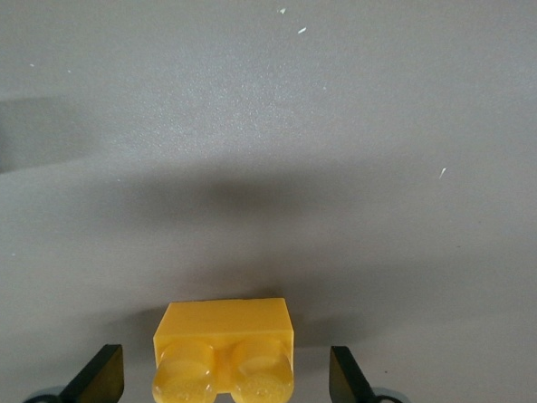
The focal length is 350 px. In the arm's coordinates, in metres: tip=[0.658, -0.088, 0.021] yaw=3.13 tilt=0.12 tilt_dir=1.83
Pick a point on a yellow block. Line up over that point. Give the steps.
Yellow block: at (225, 354)
Where the gripper would land: (228, 354)
Gap right in the picture: about -0.001 m
Gap up in the picture: about 0.005 m
Picture right, in the arm's axes = (cos(yaw), sin(yaw)) = (cos(3.13), sin(3.13)) = (-1.000, 0.012)
Picture up, in the arm's axes = (-sin(yaw), cos(yaw)) = (-0.012, -1.000)
Move = gap right * picture right + gap up * picture up = -0.001 * (-1.000, 0.012) + 0.005 * (-0.012, -1.000) = (0.001, -0.005) m
New position = tip + move = (0.658, -0.088) + (0.001, -0.005) = (0.659, -0.093) m
Distance to move = sqrt(0.001^2 + (-0.005)^2) = 0.005 m
Lined up already (within 0.02 m)? 0.005 < 0.02, so yes
